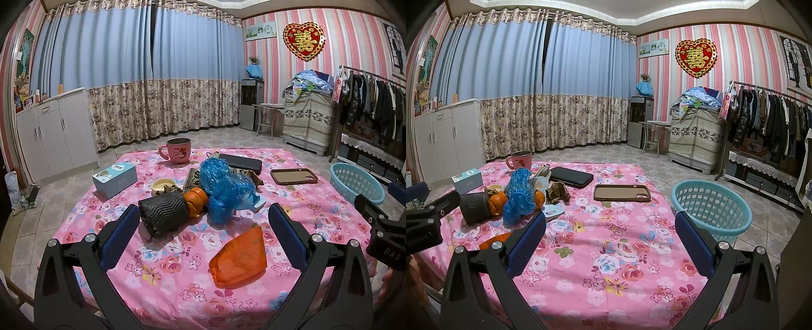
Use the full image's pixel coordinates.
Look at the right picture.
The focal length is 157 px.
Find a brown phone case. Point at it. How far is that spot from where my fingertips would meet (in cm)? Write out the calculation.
Where the fingertips would meet: at (610, 209), depth ≈ 12.9 cm
Brown phone case: at (622, 193), depth ≈ 42.1 cm
Ahead = object depth − fingertip depth = 42.1 − 12.9 = 29.2 cm
Right of the fingertips ≈ 3.2 cm
Down from the fingertips ≈ 3.5 cm
Distance = √(ahead² + right² + down²) = √(29.2² + 3.2² + 3.5²) = 29.6 cm
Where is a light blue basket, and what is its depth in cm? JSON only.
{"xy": [711, 207], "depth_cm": 43.2}
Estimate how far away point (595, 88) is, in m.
2.594
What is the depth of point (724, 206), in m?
0.394
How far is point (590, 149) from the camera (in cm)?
274.0
